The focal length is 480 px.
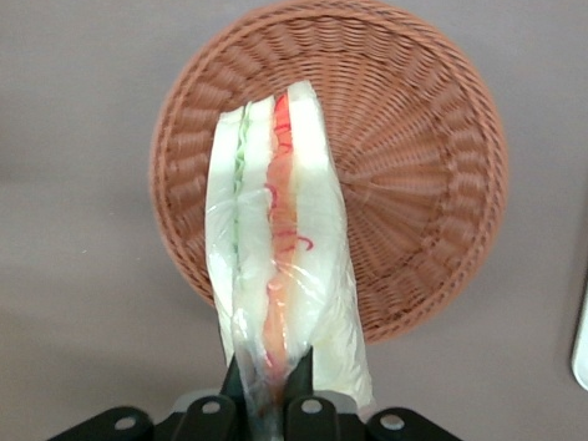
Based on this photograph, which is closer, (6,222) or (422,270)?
(422,270)

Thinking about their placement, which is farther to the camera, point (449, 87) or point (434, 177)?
point (434, 177)

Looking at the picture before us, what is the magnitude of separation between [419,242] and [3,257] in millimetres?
407

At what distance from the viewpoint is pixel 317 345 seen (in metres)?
0.150

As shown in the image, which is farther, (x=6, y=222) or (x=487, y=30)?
(x=6, y=222)

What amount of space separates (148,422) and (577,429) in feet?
1.746

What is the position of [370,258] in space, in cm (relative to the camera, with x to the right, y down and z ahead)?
(7.2, 3.5, 45.0)

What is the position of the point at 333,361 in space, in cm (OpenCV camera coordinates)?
(1.2, 4.4, 15.1)

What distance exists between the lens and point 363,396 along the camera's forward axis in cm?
16.3

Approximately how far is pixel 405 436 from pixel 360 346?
0.063 m

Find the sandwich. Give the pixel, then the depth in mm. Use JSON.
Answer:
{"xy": [278, 262], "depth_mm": 164}

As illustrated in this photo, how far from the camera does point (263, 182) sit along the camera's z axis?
185 millimetres

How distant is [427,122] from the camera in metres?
0.418

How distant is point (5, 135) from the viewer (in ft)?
1.510

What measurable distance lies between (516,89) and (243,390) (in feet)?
1.299

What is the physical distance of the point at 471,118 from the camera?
38.4 cm

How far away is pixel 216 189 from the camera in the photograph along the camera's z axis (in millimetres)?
194

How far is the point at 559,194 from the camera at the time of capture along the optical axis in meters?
0.441
